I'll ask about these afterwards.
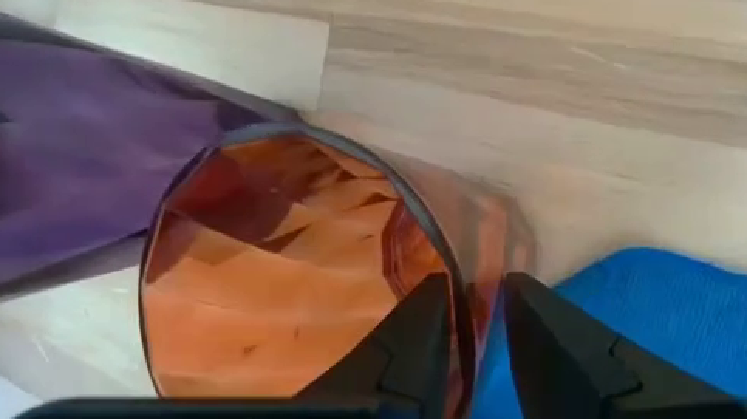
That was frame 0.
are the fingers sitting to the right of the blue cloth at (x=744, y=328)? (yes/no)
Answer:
no
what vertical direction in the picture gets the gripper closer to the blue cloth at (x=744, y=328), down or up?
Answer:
down
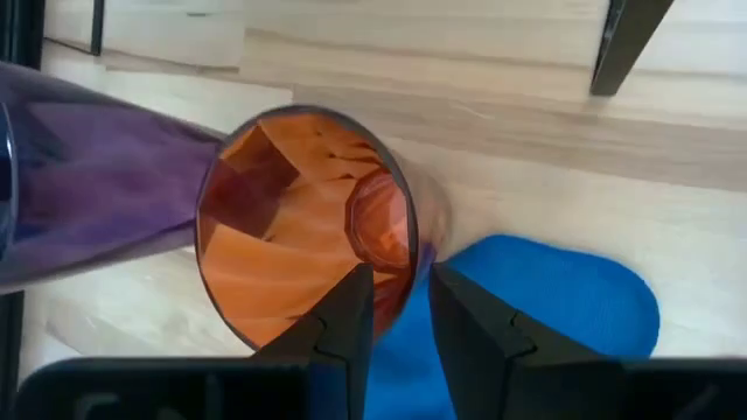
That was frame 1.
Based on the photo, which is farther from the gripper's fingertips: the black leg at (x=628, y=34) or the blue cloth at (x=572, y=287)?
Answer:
the blue cloth
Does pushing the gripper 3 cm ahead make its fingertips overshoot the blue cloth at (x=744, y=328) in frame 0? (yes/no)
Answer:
no
